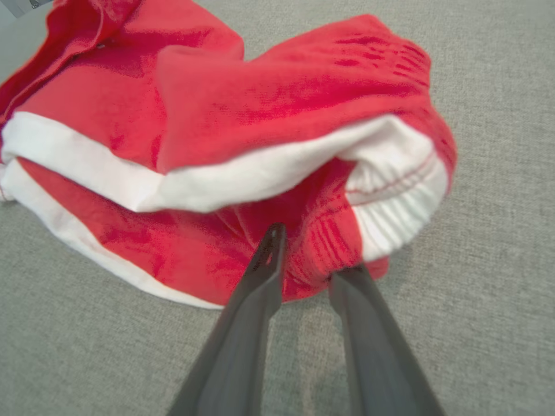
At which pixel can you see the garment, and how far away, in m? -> <271, 99>, 0.075 metres
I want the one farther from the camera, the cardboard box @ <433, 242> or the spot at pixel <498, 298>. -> I don't see any cardboard box in this image.
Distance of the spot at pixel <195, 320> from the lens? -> About 0.130 metres
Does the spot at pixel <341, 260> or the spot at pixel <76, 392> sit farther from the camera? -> The spot at pixel <76, 392>
